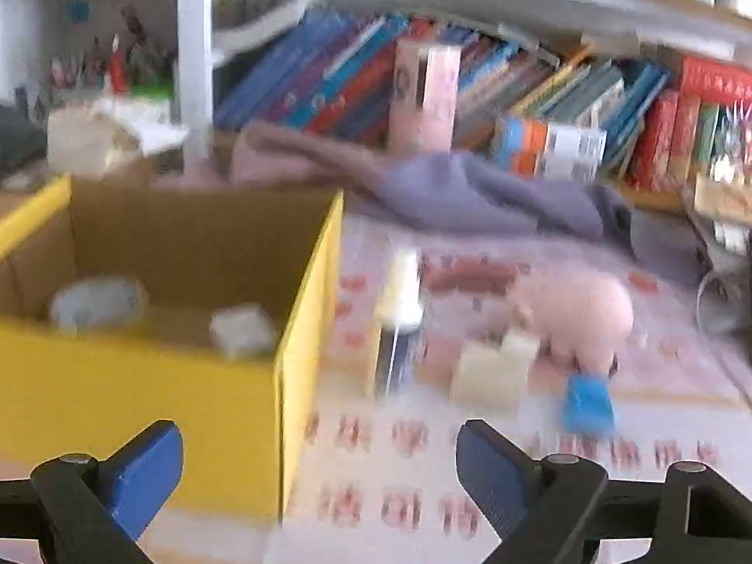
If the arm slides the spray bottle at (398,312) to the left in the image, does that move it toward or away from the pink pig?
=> away from
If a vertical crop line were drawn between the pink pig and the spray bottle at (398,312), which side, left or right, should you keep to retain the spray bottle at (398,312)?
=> left
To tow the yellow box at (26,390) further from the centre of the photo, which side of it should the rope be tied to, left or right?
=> left
